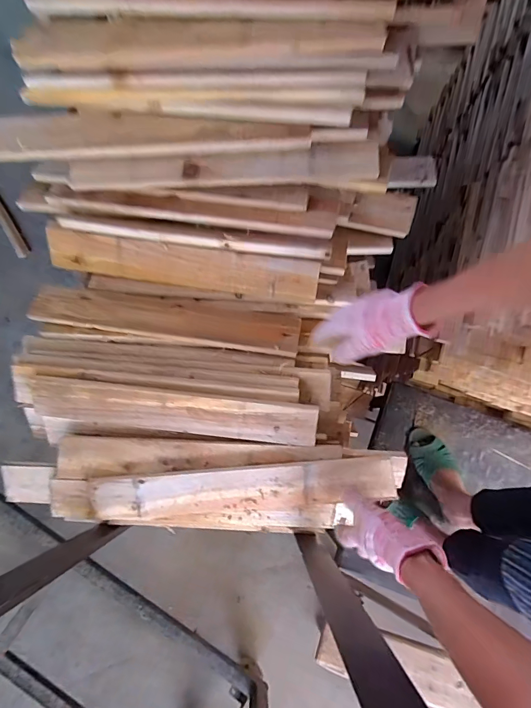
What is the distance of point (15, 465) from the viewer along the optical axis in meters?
0.686

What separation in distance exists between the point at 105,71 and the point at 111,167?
0.125m

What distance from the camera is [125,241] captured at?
690 mm

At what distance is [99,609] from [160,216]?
154.1 cm

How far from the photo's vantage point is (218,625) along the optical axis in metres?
1.469

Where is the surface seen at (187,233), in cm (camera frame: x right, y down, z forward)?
(-13.7, -21.2, 68.7)

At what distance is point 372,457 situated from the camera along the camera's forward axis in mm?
648

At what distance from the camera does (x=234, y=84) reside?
55.0cm

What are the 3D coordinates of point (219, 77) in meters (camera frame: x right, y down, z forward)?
(-0.064, -0.390, 0.550)

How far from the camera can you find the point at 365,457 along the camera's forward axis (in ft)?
2.134

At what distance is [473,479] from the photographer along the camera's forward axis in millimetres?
989

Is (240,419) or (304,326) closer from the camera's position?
(240,419)

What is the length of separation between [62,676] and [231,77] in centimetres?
187.1

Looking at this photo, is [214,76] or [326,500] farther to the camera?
[326,500]

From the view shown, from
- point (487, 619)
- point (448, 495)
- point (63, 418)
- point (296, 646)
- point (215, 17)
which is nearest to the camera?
point (487, 619)

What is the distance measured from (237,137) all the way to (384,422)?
748 mm

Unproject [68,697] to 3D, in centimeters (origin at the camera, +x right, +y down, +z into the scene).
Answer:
(-66.0, 115.1, 130.4)

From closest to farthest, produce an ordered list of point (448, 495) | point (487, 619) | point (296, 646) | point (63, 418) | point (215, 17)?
point (487, 619), point (215, 17), point (63, 418), point (448, 495), point (296, 646)

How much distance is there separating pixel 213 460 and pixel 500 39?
1.518m

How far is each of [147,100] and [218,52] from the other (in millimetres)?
121

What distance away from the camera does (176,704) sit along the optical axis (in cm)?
144.2

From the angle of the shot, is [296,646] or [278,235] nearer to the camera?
[278,235]

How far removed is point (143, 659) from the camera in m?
1.485
